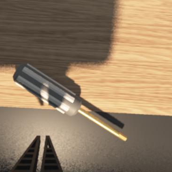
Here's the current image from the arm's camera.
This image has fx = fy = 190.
Moving straight along its axis, the tool tip reaches the level of the screwdriver at (55, 95) after 0.018 m.
The up/down move of the end effector in its own frame that lines it up with the screwdriver at (55, 95) is 0.035 m up.
The lateral correction needed for the screwdriver at (55, 95) is to the right.
